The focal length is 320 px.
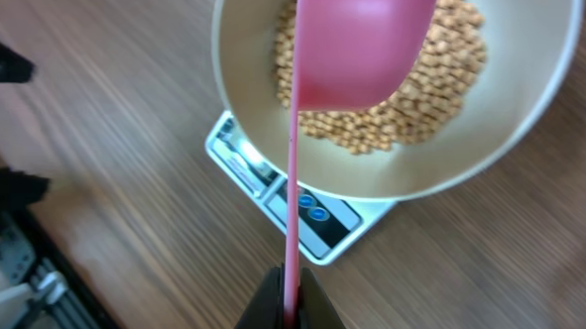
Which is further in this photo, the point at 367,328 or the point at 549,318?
the point at 367,328

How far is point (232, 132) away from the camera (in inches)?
10.93

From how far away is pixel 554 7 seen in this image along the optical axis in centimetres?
13.4

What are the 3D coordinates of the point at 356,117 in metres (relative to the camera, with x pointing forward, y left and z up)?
(0.210, -0.041, 0.031)

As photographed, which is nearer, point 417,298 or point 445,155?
point 445,155

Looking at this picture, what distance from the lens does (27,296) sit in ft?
1.248

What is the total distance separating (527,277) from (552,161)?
0.281ft

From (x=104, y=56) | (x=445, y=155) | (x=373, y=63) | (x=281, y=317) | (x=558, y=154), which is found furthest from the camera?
(x=104, y=56)

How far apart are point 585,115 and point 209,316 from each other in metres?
0.356

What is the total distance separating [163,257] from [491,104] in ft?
1.067

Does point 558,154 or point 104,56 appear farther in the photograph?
point 104,56

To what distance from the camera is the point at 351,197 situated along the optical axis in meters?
0.163

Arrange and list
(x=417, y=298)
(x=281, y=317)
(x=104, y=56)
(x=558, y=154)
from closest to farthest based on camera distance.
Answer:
(x=281, y=317), (x=558, y=154), (x=417, y=298), (x=104, y=56)

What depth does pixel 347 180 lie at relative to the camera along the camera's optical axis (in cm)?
18.3

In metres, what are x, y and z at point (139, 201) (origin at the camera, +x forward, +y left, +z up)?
(0.344, 0.166, -0.040)

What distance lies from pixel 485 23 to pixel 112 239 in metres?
0.400

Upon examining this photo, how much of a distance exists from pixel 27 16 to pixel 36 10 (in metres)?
0.017

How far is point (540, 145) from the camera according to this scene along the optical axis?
0.721 feet

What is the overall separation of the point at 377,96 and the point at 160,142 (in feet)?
0.870

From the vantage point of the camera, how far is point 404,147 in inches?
8.15

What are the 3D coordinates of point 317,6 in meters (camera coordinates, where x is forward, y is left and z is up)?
(0.103, -0.008, 0.051)

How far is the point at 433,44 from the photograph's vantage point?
0.189 m

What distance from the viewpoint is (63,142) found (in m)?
0.374
